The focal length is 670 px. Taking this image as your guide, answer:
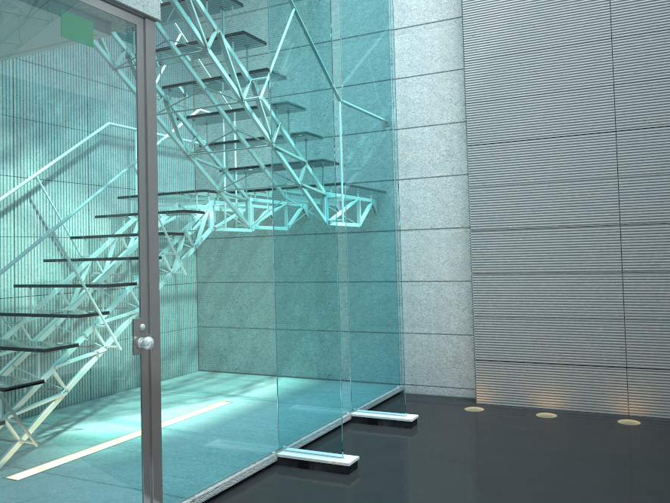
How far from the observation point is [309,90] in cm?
351

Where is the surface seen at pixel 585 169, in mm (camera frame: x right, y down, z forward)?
(1685, -557, 4528)

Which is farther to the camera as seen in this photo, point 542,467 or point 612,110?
point 612,110

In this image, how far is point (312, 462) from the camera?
3455 mm

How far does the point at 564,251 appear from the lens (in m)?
4.59

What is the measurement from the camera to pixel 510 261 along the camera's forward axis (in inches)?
187

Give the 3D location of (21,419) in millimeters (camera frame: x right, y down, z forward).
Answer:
(-1017, 545, 2158)

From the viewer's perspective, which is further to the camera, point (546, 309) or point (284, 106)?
point (546, 309)

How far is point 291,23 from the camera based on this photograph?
140 inches

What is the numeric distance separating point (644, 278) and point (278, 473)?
8.73 feet

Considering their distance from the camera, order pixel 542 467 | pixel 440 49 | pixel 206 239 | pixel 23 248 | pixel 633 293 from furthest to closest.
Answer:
1. pixel 440 49
2. pixel 633 293
3. pixel 542 467
4. pixel 206 239
5. pixel 23 248

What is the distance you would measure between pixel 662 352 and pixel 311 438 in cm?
239

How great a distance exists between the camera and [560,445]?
381 centimetres

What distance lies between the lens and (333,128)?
345cm

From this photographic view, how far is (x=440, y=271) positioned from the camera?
516 cm

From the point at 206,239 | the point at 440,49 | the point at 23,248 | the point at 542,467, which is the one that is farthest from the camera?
the point at 440,49

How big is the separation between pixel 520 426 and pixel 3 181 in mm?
3336

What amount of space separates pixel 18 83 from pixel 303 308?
6.04 feet

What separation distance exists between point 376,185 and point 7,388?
2741 mm

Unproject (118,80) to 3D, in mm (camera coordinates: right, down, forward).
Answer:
(-851, -673, 2576)

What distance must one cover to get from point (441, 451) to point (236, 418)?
1.21m

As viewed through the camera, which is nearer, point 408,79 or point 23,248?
point 23,248

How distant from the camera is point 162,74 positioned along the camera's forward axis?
2.81m
